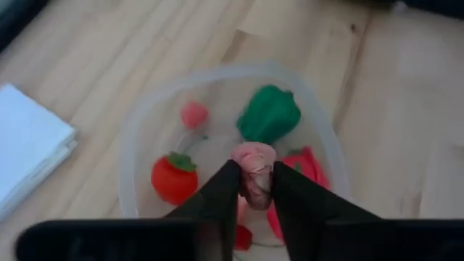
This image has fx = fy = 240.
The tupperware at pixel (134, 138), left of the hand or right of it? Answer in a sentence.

The tupperware at pixel (134, 138) is positioned to the gripper's left.

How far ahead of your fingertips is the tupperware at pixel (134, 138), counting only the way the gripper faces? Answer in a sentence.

In the pointing direction, the distance still to close between the jaws and the tupperware at pixel (134, 138) is 4.9 inches.

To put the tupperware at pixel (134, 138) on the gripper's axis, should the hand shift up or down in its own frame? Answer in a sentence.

For pointing at the tupperware at pixel (134, 138), the required vertical shift in the gripper frame is down.

